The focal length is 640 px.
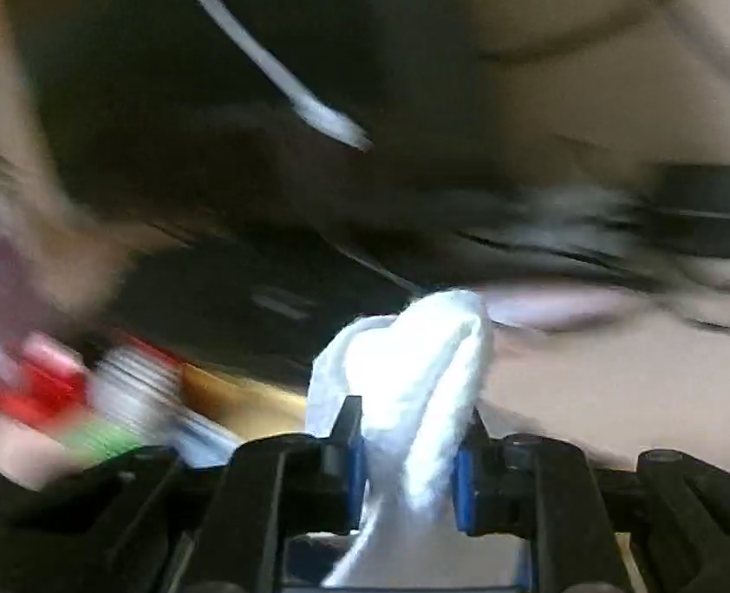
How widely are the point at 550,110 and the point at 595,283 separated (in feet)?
0.463

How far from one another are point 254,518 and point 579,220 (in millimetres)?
381

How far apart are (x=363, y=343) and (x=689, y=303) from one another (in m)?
0.258

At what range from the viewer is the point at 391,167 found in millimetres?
345

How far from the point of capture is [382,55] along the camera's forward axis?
0.309 meters

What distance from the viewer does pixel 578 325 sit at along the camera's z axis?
36.6 centimetres

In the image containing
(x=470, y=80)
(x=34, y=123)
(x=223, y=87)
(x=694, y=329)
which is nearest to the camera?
(x=470, y=80)

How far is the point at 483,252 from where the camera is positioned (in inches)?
17.70

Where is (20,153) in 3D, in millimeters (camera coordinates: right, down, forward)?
(-812, -320, 1337)

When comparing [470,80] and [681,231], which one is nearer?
[470,80]

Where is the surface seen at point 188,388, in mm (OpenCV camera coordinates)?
(-109, 58, 389)

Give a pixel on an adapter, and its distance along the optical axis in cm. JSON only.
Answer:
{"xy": [723, 204], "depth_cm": 33.4}

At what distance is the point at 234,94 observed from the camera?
0.425 meters

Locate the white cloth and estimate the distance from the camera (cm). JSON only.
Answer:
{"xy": [420, 394], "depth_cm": 13.5}

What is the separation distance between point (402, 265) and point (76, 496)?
0.341 metres

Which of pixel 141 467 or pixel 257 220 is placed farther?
pixel 257 220

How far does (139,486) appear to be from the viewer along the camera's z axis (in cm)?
8.6

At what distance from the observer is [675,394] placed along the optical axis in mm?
284

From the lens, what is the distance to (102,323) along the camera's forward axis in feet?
1.984
